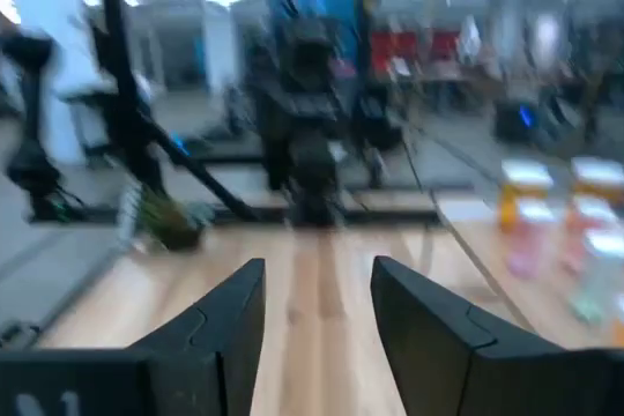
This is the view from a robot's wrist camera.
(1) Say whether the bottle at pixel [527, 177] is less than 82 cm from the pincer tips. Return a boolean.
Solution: True
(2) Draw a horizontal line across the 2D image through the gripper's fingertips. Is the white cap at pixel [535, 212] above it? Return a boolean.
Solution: True
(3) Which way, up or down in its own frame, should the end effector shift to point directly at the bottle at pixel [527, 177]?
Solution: down
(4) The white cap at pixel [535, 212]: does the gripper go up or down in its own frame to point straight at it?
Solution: down
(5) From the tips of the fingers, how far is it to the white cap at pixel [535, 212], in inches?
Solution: 11.7
